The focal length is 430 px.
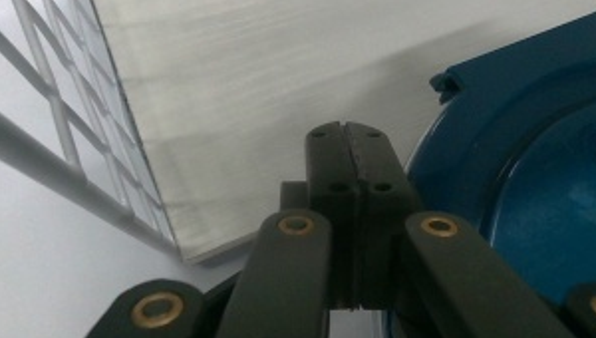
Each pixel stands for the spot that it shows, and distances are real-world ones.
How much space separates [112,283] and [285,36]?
0.110 metres

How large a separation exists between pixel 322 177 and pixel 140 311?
1.76 inches

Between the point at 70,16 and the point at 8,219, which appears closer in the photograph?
the point at 8,219

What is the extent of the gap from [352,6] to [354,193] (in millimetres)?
116

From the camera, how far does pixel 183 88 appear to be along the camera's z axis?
0.159 m

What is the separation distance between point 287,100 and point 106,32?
73mm

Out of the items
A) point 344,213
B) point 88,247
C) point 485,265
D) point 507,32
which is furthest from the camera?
point 507,32

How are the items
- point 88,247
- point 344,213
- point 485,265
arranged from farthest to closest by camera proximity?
1. point 88,247
2. point 344,213
3. point 485,265

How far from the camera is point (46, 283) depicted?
14.7 cm

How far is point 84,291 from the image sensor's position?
14.6 cm

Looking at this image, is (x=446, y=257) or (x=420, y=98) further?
(x=420, y=98)

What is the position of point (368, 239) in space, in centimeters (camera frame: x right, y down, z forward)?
(1.4, 1.4, 8.5)

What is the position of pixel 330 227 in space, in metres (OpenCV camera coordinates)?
(0.006, 0.011, 0.078)

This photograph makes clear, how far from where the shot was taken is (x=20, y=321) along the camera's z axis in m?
0.142

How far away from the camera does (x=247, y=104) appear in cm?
15.9

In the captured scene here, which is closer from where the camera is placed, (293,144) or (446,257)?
(446,257)

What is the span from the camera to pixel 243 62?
0.164m

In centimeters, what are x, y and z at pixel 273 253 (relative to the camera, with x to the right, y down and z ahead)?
(-0.4, 1.4, 7.1)

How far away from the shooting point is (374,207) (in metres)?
0.084

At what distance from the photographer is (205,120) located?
6.12 inches

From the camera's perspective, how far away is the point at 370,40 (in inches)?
6.75

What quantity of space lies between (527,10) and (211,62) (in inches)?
5.31

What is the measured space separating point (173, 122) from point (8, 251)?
7.1cm
